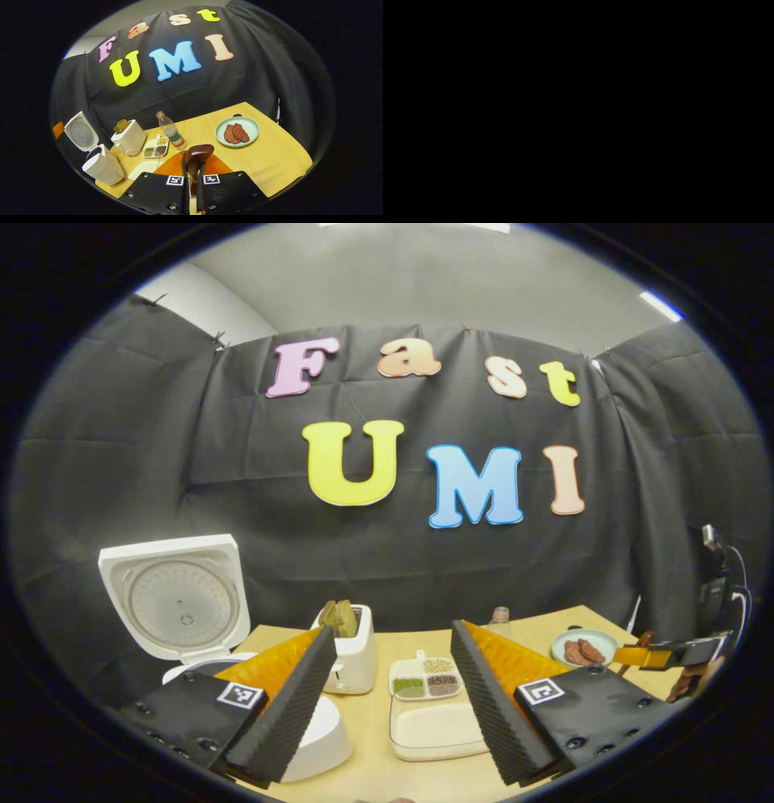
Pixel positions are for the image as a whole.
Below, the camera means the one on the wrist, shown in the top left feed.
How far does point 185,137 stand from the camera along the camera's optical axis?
0.496m

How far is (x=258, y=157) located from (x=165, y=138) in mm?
472

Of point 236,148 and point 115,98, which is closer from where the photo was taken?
point 236,148

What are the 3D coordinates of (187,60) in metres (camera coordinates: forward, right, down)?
(0.619, -0.032, -0.403)

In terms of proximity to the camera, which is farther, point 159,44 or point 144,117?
point 144,117

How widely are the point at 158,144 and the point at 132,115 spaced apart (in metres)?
0.453

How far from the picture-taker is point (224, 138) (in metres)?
0.389

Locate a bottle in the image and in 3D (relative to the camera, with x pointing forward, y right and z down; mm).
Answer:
[172, 131], at (362, -79, 96)

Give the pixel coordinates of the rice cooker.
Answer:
(100, 165)

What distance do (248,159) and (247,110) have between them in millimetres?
367

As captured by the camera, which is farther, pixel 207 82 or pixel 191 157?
pixel 207 82

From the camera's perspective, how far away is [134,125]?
507 mm

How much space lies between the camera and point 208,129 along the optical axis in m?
0.495

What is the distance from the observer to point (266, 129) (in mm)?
326

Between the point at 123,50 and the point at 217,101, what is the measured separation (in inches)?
38.59

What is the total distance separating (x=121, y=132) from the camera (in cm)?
42.1

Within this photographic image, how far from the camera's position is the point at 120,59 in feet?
1.796

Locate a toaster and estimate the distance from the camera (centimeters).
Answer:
(130, 139), 42.3 centimeters

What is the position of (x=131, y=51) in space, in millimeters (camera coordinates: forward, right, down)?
(543, -508, -550)

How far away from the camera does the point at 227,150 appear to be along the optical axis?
0.327m

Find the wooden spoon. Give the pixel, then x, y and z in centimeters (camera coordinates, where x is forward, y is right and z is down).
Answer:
[197,155], at (8.8, 0.5, 5.4)
